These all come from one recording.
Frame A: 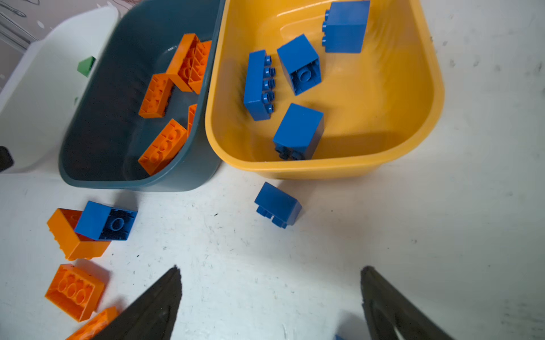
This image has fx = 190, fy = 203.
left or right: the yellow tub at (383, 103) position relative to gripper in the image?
right
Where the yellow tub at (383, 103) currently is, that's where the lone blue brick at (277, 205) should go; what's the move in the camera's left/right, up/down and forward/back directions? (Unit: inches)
4.1 right, 3.4 up and 1.2 forward
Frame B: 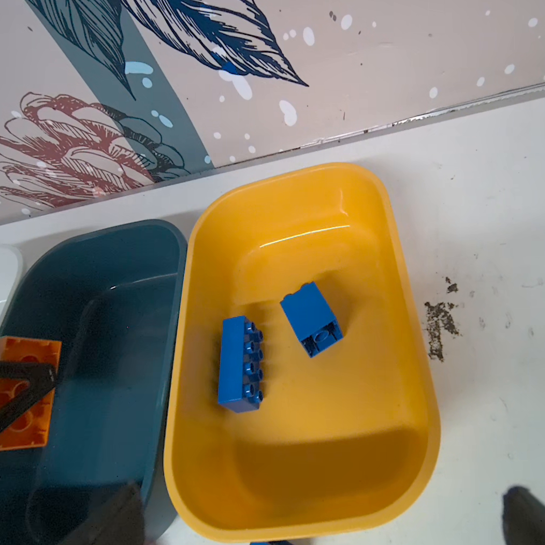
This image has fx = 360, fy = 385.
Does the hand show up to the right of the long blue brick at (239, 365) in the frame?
yes
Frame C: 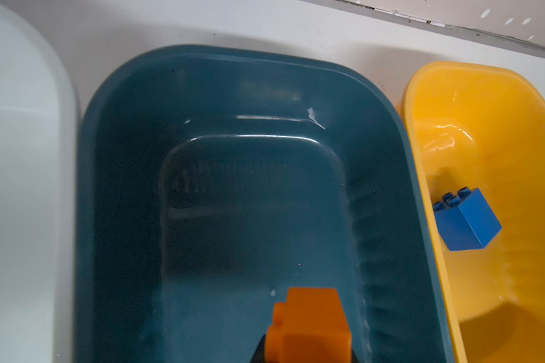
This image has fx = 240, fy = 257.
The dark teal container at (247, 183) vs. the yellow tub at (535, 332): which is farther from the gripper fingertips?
yellow tub
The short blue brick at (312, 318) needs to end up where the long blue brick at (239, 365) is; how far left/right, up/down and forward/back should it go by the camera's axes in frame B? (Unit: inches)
2.1 left, 1.3 down and 0.1 back
